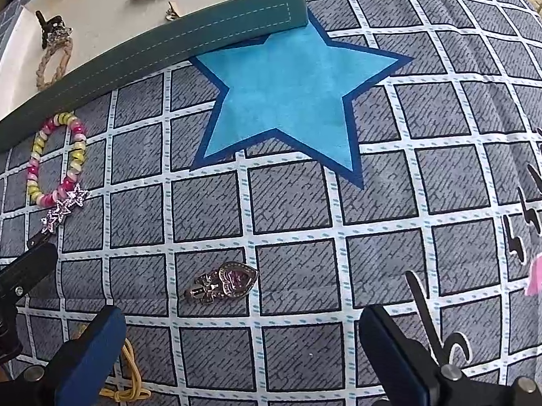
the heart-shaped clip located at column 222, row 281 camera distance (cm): 14.4
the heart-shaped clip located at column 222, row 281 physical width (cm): 1.6
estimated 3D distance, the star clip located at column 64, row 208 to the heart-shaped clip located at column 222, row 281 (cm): 11.8
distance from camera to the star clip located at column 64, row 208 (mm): 178
